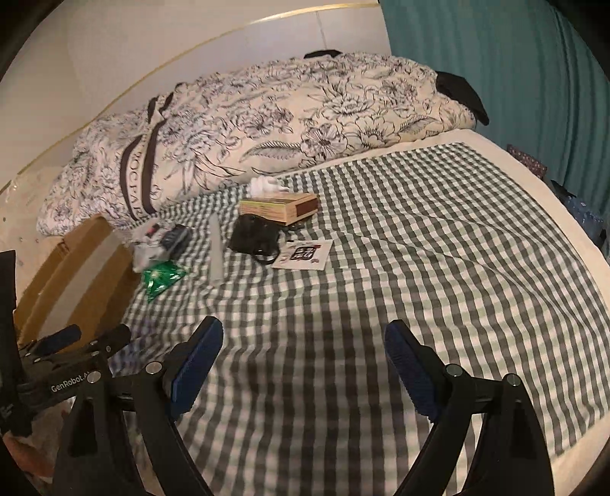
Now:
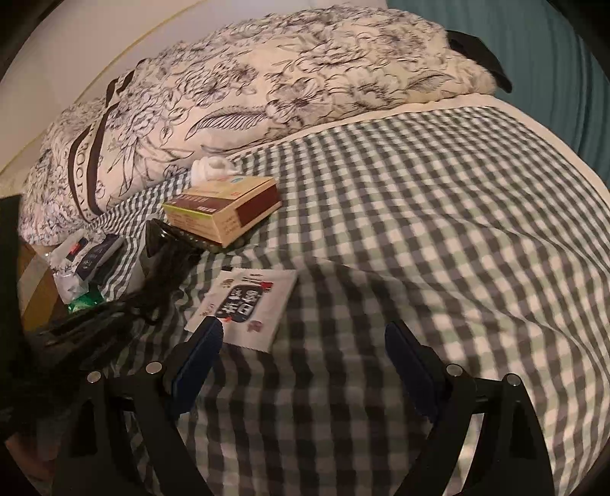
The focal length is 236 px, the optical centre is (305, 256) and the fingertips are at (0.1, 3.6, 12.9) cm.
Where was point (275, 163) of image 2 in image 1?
[309, 184]
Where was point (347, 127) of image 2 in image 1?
[357, 162]
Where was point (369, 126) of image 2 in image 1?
[371, 162]
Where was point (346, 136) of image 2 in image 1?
[356, 168]
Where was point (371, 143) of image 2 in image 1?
[372, 174]
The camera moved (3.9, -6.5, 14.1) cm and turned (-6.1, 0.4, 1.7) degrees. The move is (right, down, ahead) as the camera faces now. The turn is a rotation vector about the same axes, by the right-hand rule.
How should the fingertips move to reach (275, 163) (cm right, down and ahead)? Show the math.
Match in image 1: (309, 184)
Lens distortion: too large to triangulate
Depth ≈ 28.4 cm
Right of the camera ≈ -3.8 cm
Down from the camera ≈ -11.9 cm
Offset = (right, down, depth) - fingertips = (-3.8, -11.9, 28.4) - (0.1, 3.6, 12.9) = (-3.9, -15.5, 15.5) cm
Would the fingertips close on that exact spot? no
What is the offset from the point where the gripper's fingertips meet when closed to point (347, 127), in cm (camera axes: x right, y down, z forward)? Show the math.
Match in image 1: (357, 162)
Lens distortion: too large to triangulate
Depth ≈ 28.2 cm
Right of the camera ≈ 5.8 cm
Down from the camera ≈ -17.4 cm
Offset = (right, down, depth) - fingertips = (5.8, -17.4, 28.2) - (0.1, 3.6, 12.9) = (5.7, -21.0, 15.3) cm
Would the fingertips close on that exact spot? no
